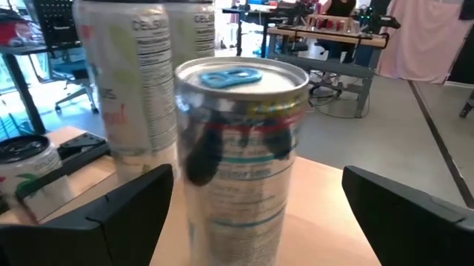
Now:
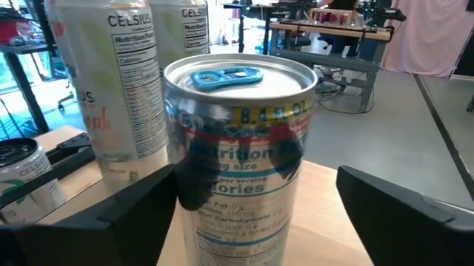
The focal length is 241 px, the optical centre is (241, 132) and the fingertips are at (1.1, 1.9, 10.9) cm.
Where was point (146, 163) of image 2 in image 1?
[157, 158]
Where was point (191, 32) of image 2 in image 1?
[202, 36]
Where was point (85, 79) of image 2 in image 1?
[107, 78]
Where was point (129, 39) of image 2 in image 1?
[150, 42]
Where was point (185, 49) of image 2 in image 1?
[196, 52]
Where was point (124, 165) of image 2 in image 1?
[138, 158]
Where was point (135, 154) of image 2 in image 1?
[150, 148]
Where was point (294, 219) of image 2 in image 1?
[289, 208]
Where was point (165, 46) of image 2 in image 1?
[178, 49]
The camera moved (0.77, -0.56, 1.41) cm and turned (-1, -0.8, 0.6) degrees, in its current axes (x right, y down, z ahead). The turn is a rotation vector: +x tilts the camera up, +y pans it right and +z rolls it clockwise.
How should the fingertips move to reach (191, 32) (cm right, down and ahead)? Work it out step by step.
Same point in image 1: (202, 36)
Lens distortion: small
Without the rotation = (202, 36) rotated by (1, 0.8, -0.6) degrees = (204, 32)
Shift in x = 204 - 191 = 13 px
Pixels from centre = 204 - 241 = -37 px
Depth = (focal length * move right - pixels from centre * move ahead) / shift = (241 * 0.77 - (-37) * 1.41) / 13 = (185.57 - (-52.17)) / 13 = 237.74 / 13 = 18.3 cm
Right of the camera = (x - centre x) * depth / focal length = (191 - 241) * 18.3 / 241 = -3.8 cm
Down from the camera = (y - centre y) * depth / focal length = (32 - 132) * 18.3 / 241 = -7.6 cm
From the fingertips = (right, down, depth) - fingertips = (-3.8, -7.6, 18.3) - (1.1, 1.9, 10.9) = (-4.9, -9.5, 7.4) cm
Is that point where the fingertips would close? no
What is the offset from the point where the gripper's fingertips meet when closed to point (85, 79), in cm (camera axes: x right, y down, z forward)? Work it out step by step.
Same point in image 1: (107, 78)
Lens distortion: small
Without the rotation = (107, 78) rotated by (1, 0.8, -0.6) degrees = (110, 75)
Shift in x = 110 - 85 = 25 px
Pixels from centre = 110 - 241 = -131 px
Depth = (focal length * move right - pixels from centre * move ahead) / shift = (241 * 0.77 - (-131) * 1.41) / 25 = (185.57 - (-184.71)) / 25 = 370.28 / 25 = 14.8 cm
Right of the camera = (x - centre x) * depth / focal length = (85 - 241) * 14.8 / 241 = -9.6 cm
Down from the camera = (y - centre y) * depth / focal length = (79 - 132) * 14.8 / 241 = -3.3 cm
From the fingertips = (right, down, depth) - fingertips = (-9.6, -3.3, 14.8) - (1.1, 1.9, 10.9) = (-10.7, -5.2, 3.9) cm
Is that point where the fingertips would close? no
